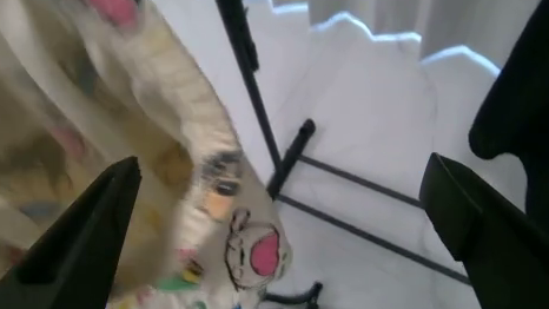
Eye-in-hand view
Looking through the camera, the spot at pixel (436, 56) is about 4.2 ft away.
The spot at pixel (436, 56) and the spot at pixel (418, 110) sit about 0.7 ft from each other.
With the spot at pixel (266, 125) set to zero depth, the spot at pixel (470, 18) sits at 0.7 ft.
The spot at pixel (497, 122) is at a depth of 2.2 ft.
Of the spot at pixel (312, 50) and the spot at pixel (418, 110), the one with the larger depth is the spot at pixel (312, 50).
